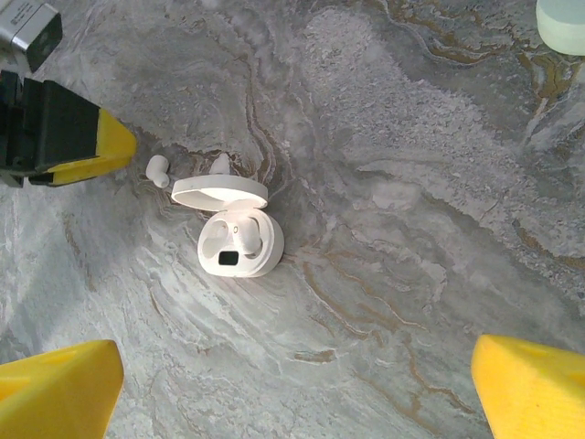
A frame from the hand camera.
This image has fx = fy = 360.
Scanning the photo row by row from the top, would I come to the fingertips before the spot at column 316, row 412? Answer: yes
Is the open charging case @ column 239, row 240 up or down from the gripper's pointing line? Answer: down
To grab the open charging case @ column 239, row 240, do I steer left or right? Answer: left
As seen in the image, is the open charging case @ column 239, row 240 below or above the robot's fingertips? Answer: above
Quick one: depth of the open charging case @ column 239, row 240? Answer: 7.9in
